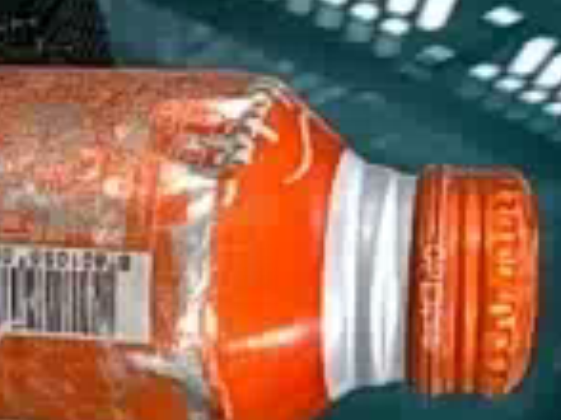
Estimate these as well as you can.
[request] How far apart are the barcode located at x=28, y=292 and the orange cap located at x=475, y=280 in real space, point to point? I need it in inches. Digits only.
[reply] 2.7
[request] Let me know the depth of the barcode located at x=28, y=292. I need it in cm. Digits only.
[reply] 13.1
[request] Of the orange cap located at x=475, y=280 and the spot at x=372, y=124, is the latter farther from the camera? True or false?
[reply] true
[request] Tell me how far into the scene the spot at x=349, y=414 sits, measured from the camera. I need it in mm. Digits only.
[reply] 345
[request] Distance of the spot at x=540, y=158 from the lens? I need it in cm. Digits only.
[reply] 38.9
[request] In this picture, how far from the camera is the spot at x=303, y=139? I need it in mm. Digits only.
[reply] 134
